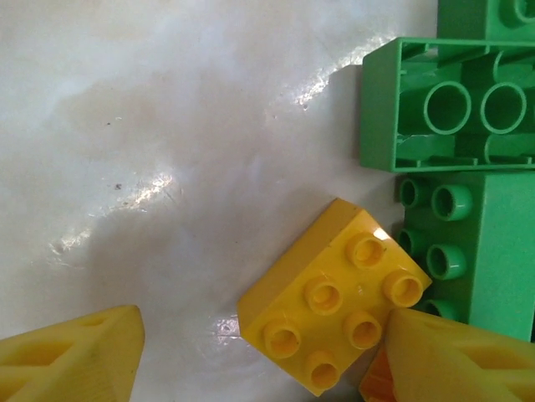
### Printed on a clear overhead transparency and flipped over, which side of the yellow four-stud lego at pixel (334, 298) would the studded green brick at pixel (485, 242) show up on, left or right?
left

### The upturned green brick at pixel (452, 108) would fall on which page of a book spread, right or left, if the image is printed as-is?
right

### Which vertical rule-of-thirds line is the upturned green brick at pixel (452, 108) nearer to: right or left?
right

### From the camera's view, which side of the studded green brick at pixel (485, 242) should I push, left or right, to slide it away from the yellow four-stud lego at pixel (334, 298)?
left

